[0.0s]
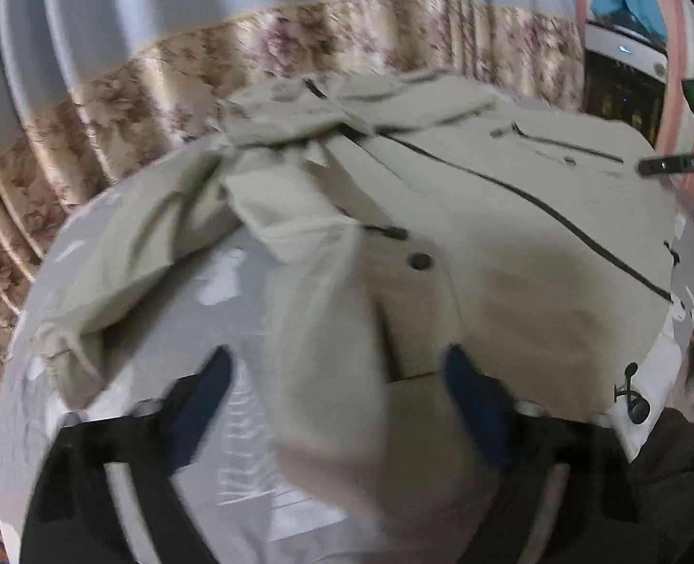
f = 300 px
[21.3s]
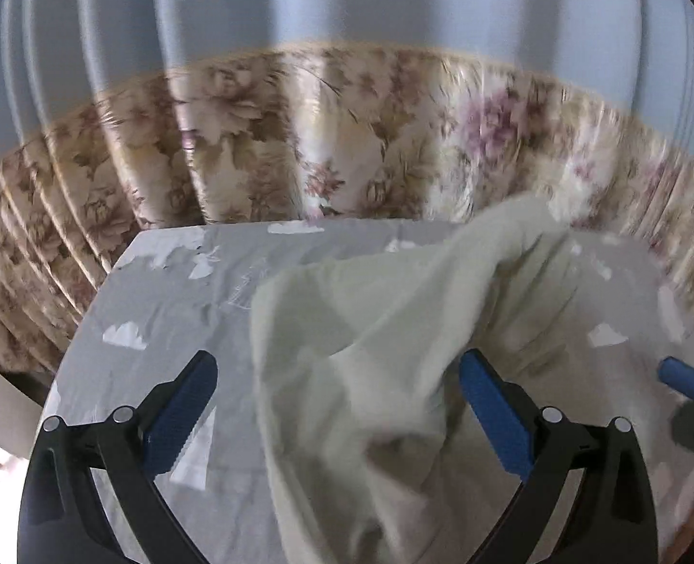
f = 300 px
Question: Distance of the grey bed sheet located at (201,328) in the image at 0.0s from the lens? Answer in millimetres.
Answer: It's about 178 mm away.

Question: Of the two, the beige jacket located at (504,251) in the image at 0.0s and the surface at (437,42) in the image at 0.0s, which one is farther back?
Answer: the surface at (437,42) in the image at 0.0s

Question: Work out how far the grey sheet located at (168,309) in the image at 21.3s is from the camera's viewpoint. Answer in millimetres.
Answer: The camera is 305 mm from the grey sheet located at (168,309) in the image at 21.3s.

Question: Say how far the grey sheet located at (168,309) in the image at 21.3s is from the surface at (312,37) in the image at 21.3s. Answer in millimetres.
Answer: The distance is about 358 mm.

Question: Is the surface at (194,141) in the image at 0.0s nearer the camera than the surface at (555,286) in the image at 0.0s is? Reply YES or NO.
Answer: NO

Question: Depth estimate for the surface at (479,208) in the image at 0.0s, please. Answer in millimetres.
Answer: 200 mm.

